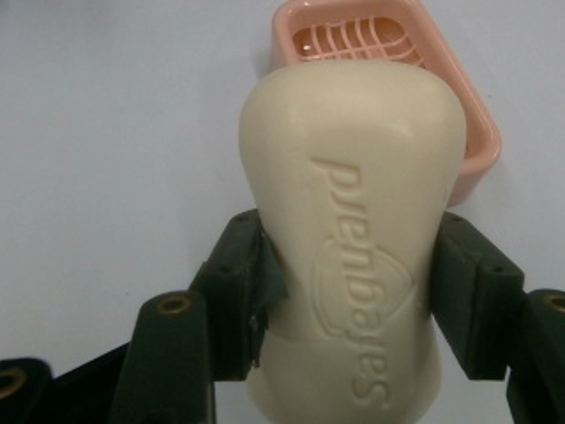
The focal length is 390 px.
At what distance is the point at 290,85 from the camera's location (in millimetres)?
76

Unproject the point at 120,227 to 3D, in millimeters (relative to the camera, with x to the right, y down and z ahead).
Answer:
(-74, 7, 182)

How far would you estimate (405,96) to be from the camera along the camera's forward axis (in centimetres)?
7.4

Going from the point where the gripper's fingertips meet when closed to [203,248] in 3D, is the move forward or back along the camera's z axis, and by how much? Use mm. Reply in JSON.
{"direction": "forward", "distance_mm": 67}

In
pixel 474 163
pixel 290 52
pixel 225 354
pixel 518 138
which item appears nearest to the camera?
pixel 225 354

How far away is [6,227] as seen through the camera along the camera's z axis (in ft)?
0.598

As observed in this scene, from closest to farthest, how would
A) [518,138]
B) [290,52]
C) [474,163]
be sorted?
[474,163]
[290,52]
[518,138]

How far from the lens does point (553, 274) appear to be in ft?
0.570

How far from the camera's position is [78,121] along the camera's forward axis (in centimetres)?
20.5

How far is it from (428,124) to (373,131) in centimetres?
1.1

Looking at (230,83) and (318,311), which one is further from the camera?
(230,83)

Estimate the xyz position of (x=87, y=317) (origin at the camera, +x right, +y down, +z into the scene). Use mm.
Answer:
(-81, 44, 166)

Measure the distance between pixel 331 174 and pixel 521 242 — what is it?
15.3 cm

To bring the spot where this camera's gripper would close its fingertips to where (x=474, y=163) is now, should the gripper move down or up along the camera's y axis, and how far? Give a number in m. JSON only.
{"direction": "up", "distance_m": 0.028}

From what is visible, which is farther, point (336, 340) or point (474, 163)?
point (474, 163)

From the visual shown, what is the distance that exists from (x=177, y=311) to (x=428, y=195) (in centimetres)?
5.3

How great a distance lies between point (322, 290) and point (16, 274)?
6.11 inches

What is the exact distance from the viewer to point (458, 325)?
0.248ft

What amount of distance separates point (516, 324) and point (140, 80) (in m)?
0.214

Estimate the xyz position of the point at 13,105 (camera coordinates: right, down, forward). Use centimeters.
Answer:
(-14.0, -5.6, 20.9)

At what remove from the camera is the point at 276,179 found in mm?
78

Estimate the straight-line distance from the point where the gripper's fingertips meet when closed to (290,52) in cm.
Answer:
11.2

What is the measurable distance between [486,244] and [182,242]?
134mm

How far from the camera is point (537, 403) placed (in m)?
0.061

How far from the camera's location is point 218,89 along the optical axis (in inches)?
8.46

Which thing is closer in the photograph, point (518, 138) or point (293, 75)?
point (293, 75)

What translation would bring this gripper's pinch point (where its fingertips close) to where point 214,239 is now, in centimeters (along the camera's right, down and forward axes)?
(-4.8, 0.6, 6.8)
